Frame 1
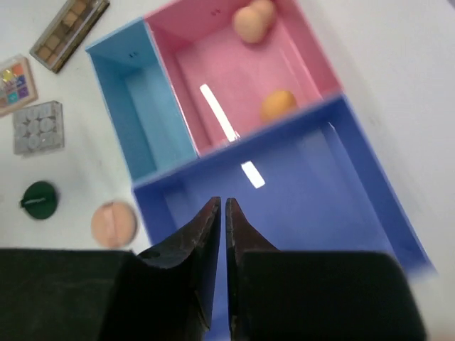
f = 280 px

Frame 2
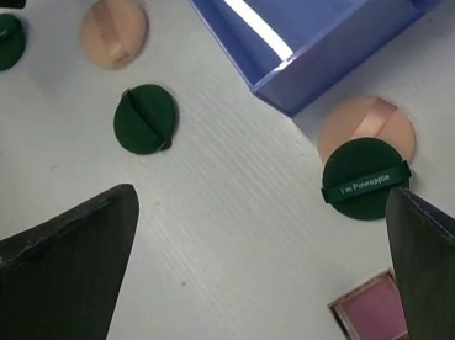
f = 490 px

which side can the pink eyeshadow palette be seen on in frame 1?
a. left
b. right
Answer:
a.
